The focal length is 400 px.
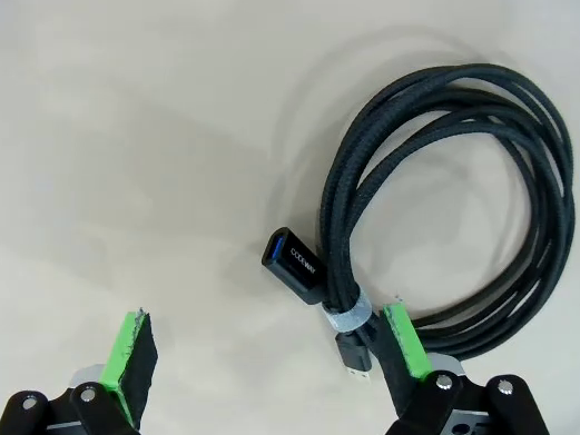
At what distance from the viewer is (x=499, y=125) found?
0.146 meters

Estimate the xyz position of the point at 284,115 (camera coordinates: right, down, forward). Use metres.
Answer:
(-0.002, -0.038, 0.147)

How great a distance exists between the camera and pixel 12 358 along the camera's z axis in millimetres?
172

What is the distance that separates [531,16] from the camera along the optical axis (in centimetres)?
14.2

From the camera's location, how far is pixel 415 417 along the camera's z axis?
0.277ft

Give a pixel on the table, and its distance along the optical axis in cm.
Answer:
(79, 109), 13.7 cm

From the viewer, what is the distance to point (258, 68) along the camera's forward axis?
14.0 cm

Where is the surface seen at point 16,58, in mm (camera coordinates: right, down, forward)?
(-107, -64, 125)

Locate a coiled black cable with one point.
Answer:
[456, 204]

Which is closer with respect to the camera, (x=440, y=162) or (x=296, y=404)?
(x=440, y=162)

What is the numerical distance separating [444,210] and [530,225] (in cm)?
5.3

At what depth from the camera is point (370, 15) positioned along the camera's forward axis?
0.451 ft

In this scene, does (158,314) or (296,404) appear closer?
(158,314)

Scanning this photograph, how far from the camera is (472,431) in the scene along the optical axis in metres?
0.093

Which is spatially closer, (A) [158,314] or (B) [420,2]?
(B) [420,2]

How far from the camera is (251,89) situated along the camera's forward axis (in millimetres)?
143

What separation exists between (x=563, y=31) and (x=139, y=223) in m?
0.212

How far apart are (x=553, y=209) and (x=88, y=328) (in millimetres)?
227

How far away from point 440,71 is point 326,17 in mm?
47
